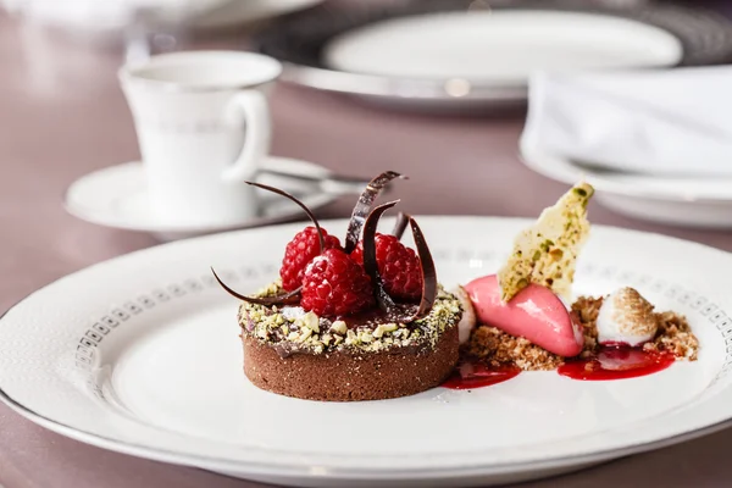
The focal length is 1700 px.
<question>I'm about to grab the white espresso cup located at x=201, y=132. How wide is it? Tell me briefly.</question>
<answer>The white espresso cup located at x=201, y=132: about 0.079 meters.</answer>
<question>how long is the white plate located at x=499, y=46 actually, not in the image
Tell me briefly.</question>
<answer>0.213 meters end to end.</answer>
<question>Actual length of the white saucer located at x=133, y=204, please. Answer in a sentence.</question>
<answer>I'd say 0.128 meters.</answer>
